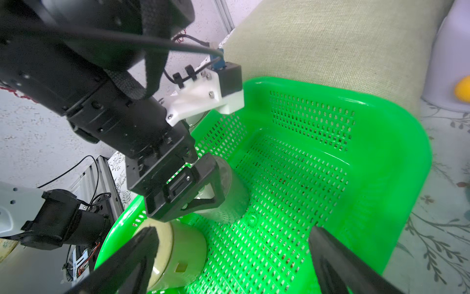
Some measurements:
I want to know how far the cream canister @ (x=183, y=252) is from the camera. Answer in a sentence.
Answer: Relative to the camera, the cream canister @ (x=183, y=252) sits at a depth of 219 mm.
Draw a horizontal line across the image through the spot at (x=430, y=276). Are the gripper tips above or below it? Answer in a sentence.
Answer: The gripper tips appear above the spot at (x=430, y=276) in the image.
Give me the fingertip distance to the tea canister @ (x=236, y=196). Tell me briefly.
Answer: Distance from the fingertips to the tea canister @ (x=236, y=196): 146 mm.
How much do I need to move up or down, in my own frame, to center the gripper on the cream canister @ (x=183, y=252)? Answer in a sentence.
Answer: For the arm to point straight at the cream canister @ (x=183, y=252), its up/down shift in the gripper's own frame is 131 mm down.
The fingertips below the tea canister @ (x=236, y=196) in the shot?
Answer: Yes.
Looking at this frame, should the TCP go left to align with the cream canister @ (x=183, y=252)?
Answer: yes
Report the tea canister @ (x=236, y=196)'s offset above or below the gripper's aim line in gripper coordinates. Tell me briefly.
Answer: Move the gripper 83 mm down.
